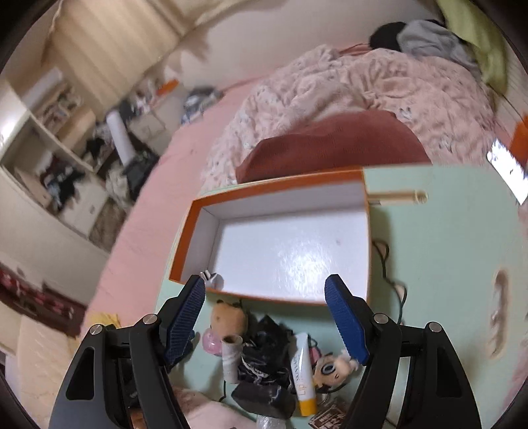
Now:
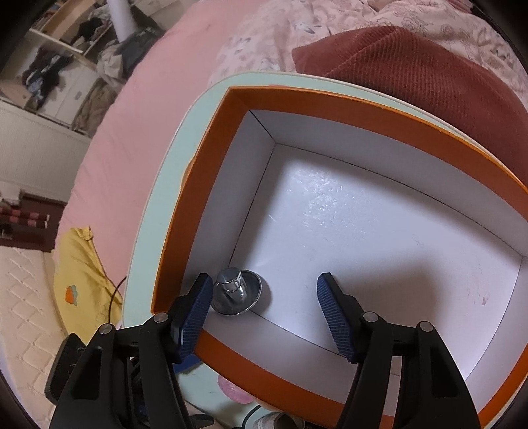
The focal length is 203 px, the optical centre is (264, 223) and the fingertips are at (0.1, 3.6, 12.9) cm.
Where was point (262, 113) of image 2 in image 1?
[209, 207]
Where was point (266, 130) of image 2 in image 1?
[213, 215]
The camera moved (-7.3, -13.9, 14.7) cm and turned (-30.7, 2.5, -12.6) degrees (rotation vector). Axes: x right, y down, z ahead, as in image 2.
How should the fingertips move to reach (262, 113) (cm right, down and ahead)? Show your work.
Match in image 1: (209, 207)
Lens distortion: significant, but it mostly cancels in the depth
Without the rotation = (209, 207) rotated by (30.7, -2.5, 12.6) degrees = (205, 62)
Parallax in x = 205 − 262 = -57 px
Pixels from centre = 205 − 264 = -59 px
Depth = (focal length × move right − pixels from centre × move ahead) / parallax = (203 × (-7.3) − (-59) × 14.7) / (-57) = (-1481.9 − (-867.3)) / (-57) = -614.6 / (-57) = 10.8 cm
Right of the camera ≈ -0.1 cm
Down from the camera ≈ -6.5 cm
Offset = (right, down, depth) − fingertips = (-0.1, -6.5, 10.8) − (0.1, 3.6, 12.9) = (-0.2, -10.1, -2.1) cm
Would the fingertips close on that exact spot? no
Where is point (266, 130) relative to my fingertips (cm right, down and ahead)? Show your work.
Match in image 1: (213, 215)
Lens distortion: too large to triangulate
Depth ≈ 13.3 cm
Right of the camera ≈ 0.1 cm
Down from the camera ≈ -6.6 cm
Offset = (right, down, depth) − fingertips = (0.1, -6.6, 13.3) − (0.1, 3.6, 12.9) = (0.0, -10.2, 0.4) cm
Would the fingertips close on that exact spot? no
